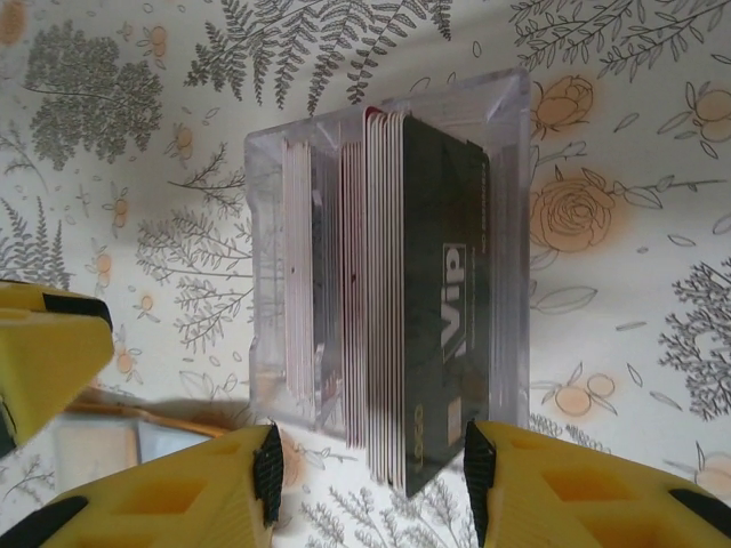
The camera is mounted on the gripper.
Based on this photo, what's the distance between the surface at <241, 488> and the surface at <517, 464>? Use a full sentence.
The segment joining the surface at <241, 488> and the surface at <517, 464> has a length of 43mm.
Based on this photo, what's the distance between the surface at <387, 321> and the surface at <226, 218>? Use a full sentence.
The segment joining the surface at <387, 321> and the surface at <226, 218> has a length of 149mm.
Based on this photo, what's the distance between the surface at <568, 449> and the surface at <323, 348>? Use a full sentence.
The segment joining the surface at <568, 449> and the surface at <323, 348> has a length of 84mm.
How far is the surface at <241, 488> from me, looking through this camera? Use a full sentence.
From the viewpoint of this photo, the surface at <241, 488> is 66mm away.
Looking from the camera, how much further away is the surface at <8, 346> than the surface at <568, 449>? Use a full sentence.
Subtracting the depth of the surface at <568, 449> from that of the surface at <8, 346> gives 41mm.
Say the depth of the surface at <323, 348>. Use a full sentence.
Measured from the camera, the surface at <323, 348> is 144mm away.
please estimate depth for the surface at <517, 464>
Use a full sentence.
The depth of the surface at <517, 464> is 71mm.
